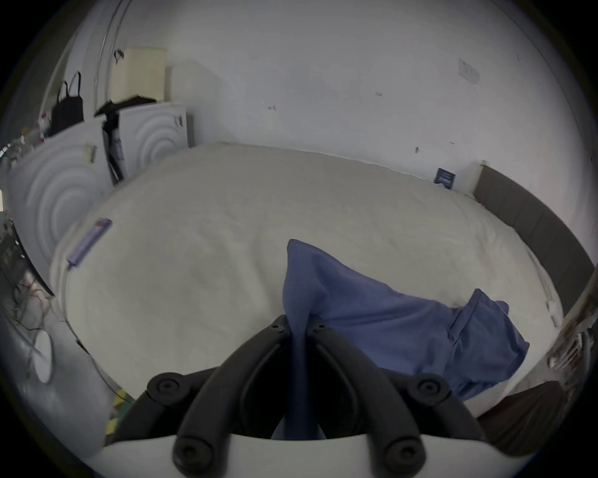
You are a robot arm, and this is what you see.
<question>Need depth of the point at (206, 270) from the camera. Measure in mm.</question>
<answer>242</answer>
<question>Estimate the camera's range to the point at (375, 261). Measure in mm.</question>
<answer>284</answer>
<question>For my depth test, please say which of the point at (393, 231) and the point at (359, 210) is the farther object.</question>
<answer>point at (359, 210)</answer>
<question>Please estimate how far the point at (359, 210) lies from the point at (375, 261). Measure in mm.</question>
<answer>175</answer>
<question>What's the length of the vector from the point at (173, 113) to the point at (393, 231)? Measure in mm.</question>
<answer>1317</answer>
<question>Range to the point at (173, 113)? Measure in mm.</question>
<answer>729</answer>
<question>depth of the point at (253, 233)
Measure in mm.</question>
<answer>313</answer>
<question>Along the viewing direction, how far away is the point at (400, 234)? Measure in mm.</question>
<answer>358</answer>
